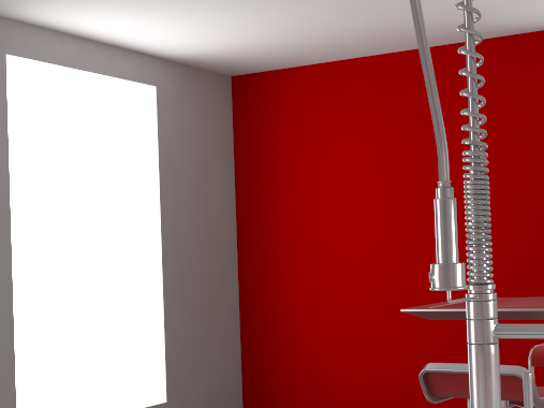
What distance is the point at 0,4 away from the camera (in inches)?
200

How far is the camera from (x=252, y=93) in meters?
7.10

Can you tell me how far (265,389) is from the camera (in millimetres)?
6966

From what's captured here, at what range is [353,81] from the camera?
6.66 meters

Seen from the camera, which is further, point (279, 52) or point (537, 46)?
point (279, 52)

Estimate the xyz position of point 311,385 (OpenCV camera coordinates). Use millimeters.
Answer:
(285, 1301, 6765)

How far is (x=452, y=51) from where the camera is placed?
6.28 m

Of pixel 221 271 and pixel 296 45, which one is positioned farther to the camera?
pixel 221 271

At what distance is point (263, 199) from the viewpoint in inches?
276

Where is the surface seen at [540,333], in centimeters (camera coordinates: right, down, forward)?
(34, 17, 120)

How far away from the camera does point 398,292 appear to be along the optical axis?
6430mm

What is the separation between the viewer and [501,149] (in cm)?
608

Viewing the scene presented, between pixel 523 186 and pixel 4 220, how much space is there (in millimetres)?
3146

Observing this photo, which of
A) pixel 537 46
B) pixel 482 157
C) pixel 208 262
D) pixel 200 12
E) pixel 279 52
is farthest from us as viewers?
pixel 208 262

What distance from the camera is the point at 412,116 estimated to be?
6415 millimetres

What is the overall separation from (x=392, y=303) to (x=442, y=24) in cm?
192

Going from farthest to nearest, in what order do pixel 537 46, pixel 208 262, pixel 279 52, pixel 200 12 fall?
pixel 208 262 → pixel 279 52 → pixel 537 46 → pixel 200 12

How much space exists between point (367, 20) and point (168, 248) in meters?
2.04

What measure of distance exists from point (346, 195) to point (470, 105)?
5.41 meters

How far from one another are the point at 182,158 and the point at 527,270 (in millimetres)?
2444

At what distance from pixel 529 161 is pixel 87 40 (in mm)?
2850

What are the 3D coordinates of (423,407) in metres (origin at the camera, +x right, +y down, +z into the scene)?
(1.02, 1.37, 6.31)

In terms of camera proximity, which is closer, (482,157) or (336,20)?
(482,157)
